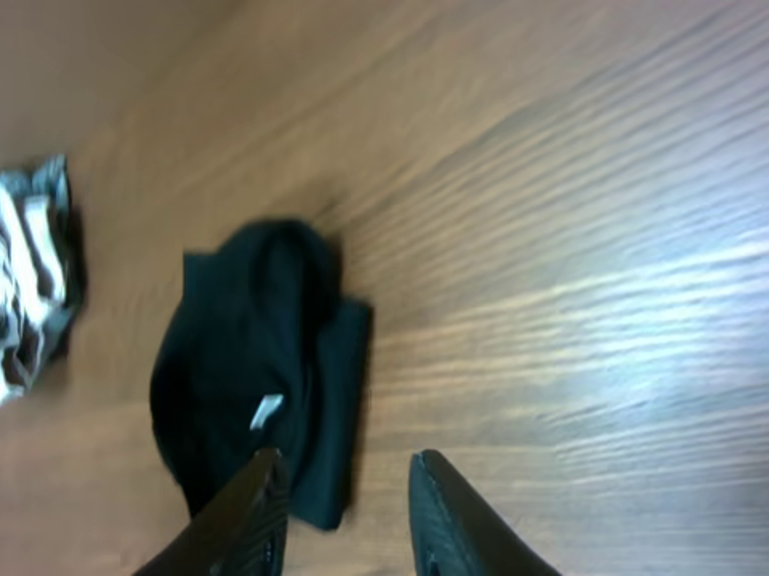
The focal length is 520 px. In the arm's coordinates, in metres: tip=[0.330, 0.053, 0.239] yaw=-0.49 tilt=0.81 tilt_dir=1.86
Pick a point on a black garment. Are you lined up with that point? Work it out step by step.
Black garment: pixel (266, 335)
Where the gripper would land if it went straight down: (610, 388)
Gap right in the image ~ -0.224 m
Gap up in the image ~ 0.030 m
Image right, in the arm's axes = (cos(yaw), sin(yaw)) = (cos(-0.49), sin(-0.49)) = (0.882, -0.471)
Image up, in the arm's axes = (-sin(yaw), cos(yaw)) = (0.471, 0.882)
Move = gap right * image right + gap up * image up = -0.224 * (0.882, -0.471) + 0.030 * (0.471, 0.882) = (-0.183, 0.132) m
Target = tip + move = (0.330, 0.053) + (-0.183, 0.132) = (0.147, 0.185) m
Length of the move = sqrt((-0.183)**2 + 0.132**2) = 0.226 m
Lined up (within 0.02 m)? 0.226 >= 0.02, so no
